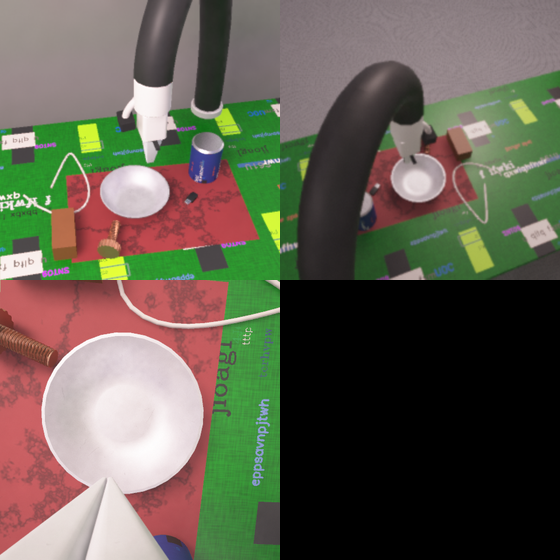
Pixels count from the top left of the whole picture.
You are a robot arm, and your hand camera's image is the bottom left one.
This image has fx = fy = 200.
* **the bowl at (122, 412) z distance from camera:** 22.7 cm
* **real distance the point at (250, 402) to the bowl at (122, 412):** 15.1 cm
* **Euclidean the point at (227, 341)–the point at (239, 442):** 11.9 cm
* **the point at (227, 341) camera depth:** 22.9 cm
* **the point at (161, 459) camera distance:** 21.8 cm
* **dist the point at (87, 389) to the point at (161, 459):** 11.4 cm
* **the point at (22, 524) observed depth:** 24.0 cm
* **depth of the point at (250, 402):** 23.8 cm
